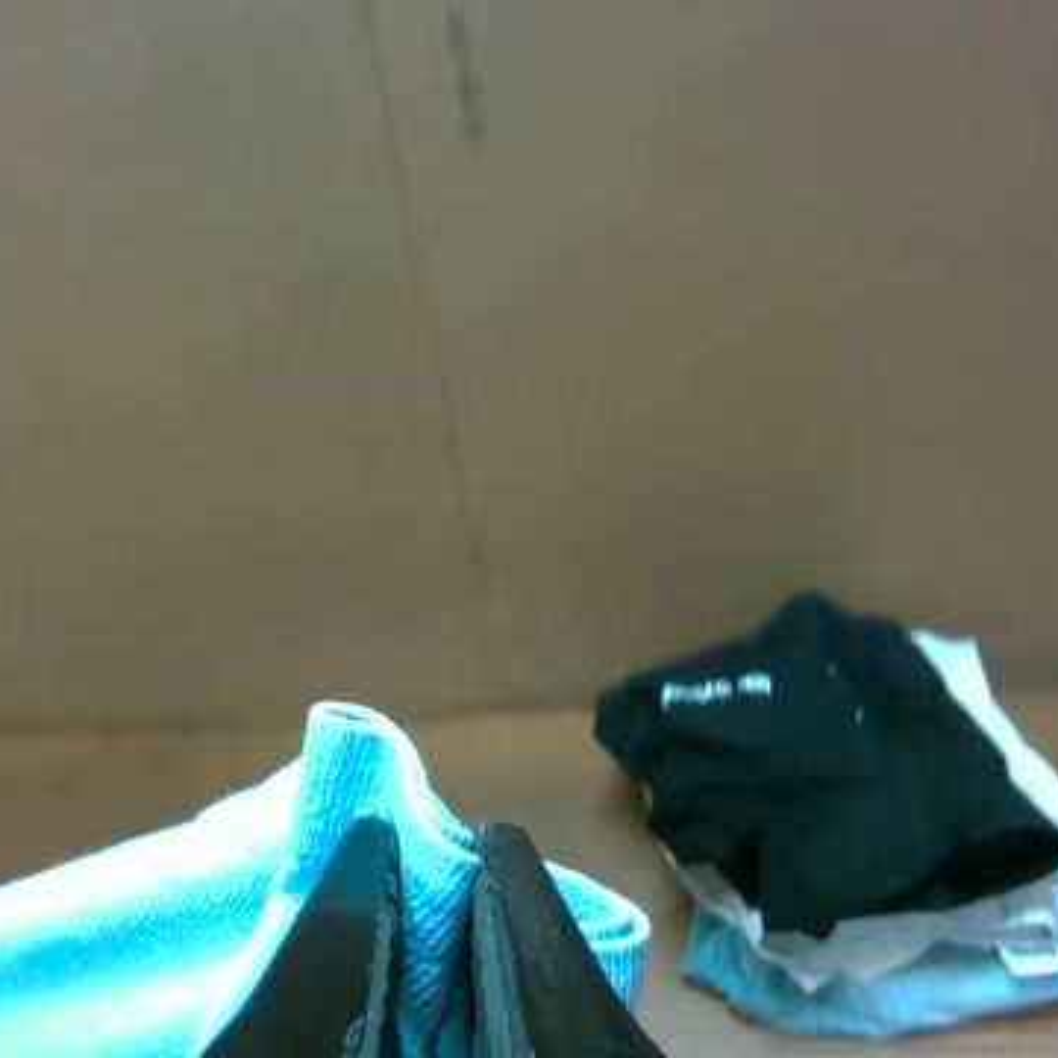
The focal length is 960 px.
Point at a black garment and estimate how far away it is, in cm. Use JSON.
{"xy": [824, 774], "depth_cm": 60.2}
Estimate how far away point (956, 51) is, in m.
0.51
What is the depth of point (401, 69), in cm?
54.1
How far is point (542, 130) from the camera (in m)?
0.56
